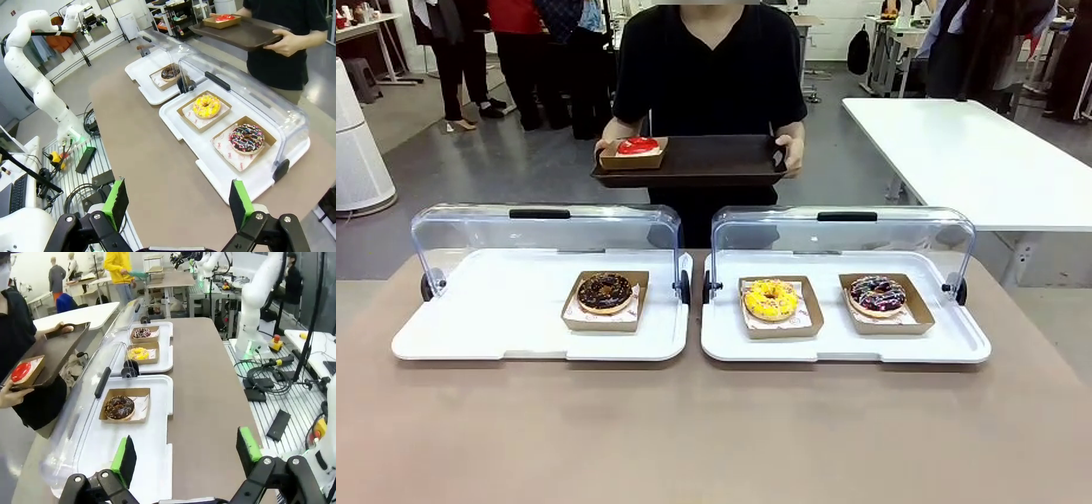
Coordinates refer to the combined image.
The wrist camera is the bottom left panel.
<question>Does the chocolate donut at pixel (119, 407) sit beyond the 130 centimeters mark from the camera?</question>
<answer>Nope.</answer>
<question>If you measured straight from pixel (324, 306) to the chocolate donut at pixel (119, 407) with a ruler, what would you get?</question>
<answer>About 331.2 centimeters.</answer>
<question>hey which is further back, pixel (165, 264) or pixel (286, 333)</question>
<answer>Pixel (165, 264).</answer>
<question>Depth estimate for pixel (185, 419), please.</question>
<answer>About 54.5 centimeters.</answer>
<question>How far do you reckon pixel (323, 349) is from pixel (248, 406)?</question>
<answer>About 87.5 centimeters.</answer>
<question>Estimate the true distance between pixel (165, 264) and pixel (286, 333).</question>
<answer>About 263.2 centimeters.</answer>
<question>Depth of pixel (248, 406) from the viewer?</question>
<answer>About 56.1 centimeters.</answer>
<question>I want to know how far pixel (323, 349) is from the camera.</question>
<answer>About 91.8 centimeters.</answer>
